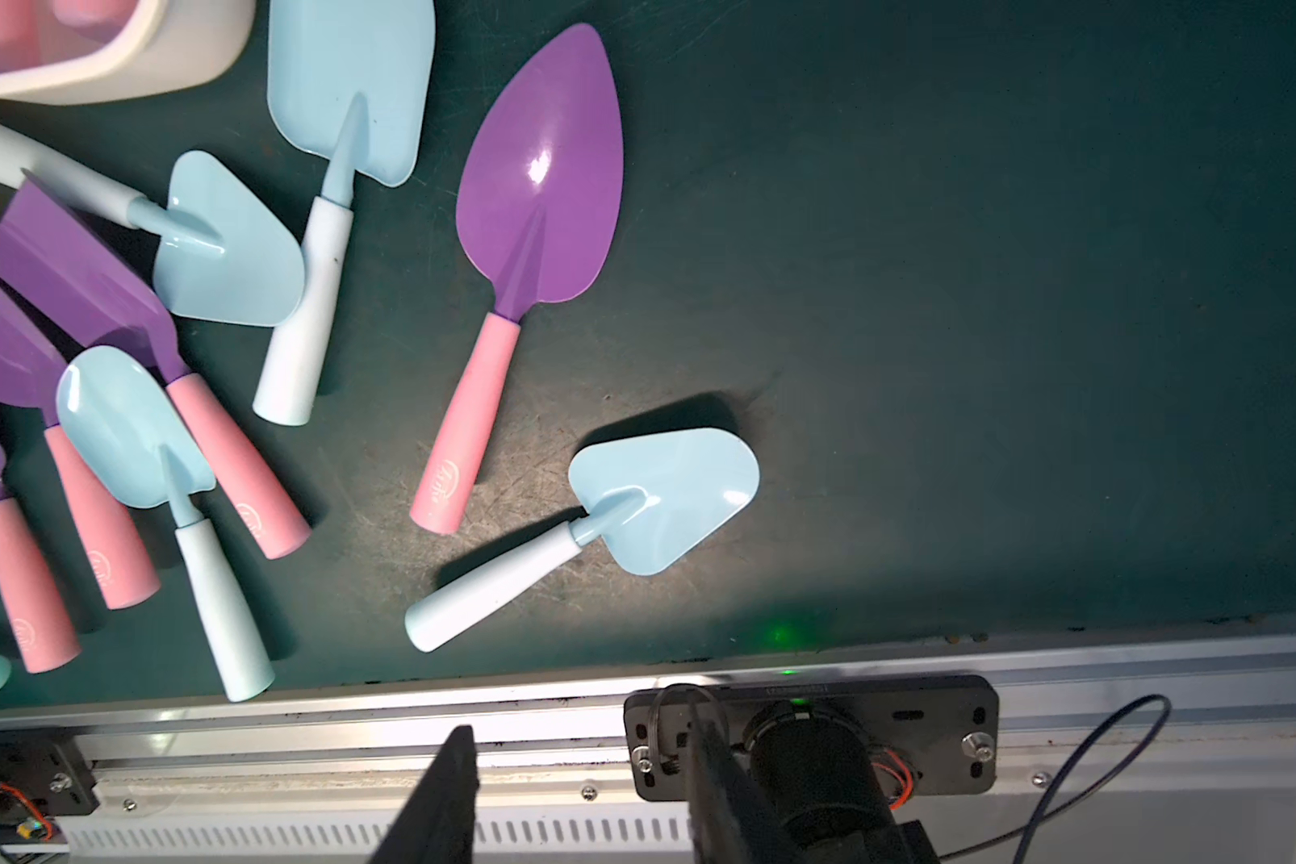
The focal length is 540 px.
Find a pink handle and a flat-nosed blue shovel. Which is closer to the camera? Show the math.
Pink handle: at (476, 401), depth ≈ 25.9 cm
Flat-nosed blue shovel: at (127, 432), depth ≈ 29.9 cm
Compare the depths: 25.9 < 29.9
Answer: pink handle
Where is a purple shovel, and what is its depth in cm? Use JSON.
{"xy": [541, 186], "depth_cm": 24.0}
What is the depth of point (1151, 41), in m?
0.203
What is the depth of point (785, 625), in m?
0.298
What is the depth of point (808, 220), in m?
0.237
